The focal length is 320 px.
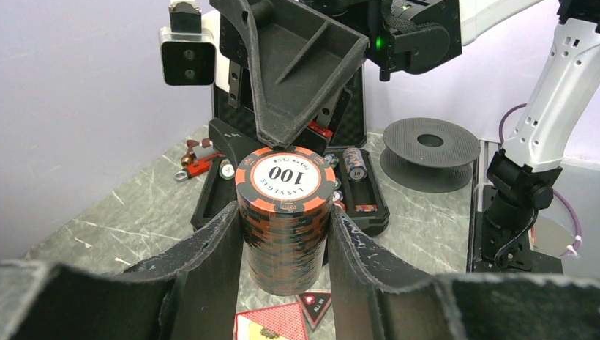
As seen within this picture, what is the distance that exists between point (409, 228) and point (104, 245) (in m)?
0.55

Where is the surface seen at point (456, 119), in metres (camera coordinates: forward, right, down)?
(0.788, 0.392, -0.127)

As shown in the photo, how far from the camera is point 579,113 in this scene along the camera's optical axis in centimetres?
40.9

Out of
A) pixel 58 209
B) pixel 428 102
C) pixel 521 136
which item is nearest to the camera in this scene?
pixel 521 136

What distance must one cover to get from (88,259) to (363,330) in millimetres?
617

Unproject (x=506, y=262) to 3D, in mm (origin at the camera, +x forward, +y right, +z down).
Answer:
(489, 326, 146)

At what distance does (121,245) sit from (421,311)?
62.6 cm

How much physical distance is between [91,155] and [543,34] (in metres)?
0.93

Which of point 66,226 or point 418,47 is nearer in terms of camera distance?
point 418,47

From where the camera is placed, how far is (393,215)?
59.5cm

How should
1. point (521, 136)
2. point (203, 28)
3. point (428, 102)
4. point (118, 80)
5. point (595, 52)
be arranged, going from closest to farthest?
point (203, 28), point (595, 52), point (521, 136), point (118, 80), point (428, 102)

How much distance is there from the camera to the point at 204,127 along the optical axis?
2.946ft

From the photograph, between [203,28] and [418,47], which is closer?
[203,28]

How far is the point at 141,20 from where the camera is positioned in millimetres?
664

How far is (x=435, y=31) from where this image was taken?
26.7 centimetres

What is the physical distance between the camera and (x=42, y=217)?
572 mm

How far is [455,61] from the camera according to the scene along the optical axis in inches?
28.11

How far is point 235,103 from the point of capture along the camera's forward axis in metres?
0.26

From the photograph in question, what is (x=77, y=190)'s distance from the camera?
2.033ft

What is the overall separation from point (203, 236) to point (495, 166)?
0.54 meters

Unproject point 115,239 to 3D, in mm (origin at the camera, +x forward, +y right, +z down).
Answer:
(571, -337, 128)

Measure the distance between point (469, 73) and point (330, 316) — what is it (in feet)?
2.01

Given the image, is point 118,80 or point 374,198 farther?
point 118,80
